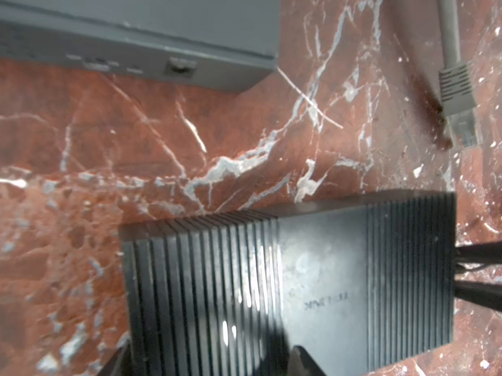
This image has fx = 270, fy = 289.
1. Would you disagree or agree that, from the camera's view, the connector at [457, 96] is not on the gripper's left?
agree
2. Relative to the connector, is a leftward gripper move in the camera view a move toward or away from it?
away from
